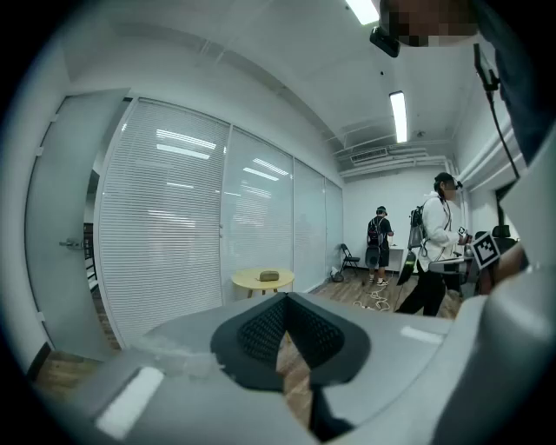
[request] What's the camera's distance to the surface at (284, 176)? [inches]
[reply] 75.9in
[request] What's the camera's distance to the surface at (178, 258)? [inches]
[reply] 37.6in
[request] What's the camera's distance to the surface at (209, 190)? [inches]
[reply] 46.3in
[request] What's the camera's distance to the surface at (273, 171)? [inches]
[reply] 69.7in
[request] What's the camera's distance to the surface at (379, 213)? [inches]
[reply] 94.7in
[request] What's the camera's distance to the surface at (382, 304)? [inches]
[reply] 60.6in
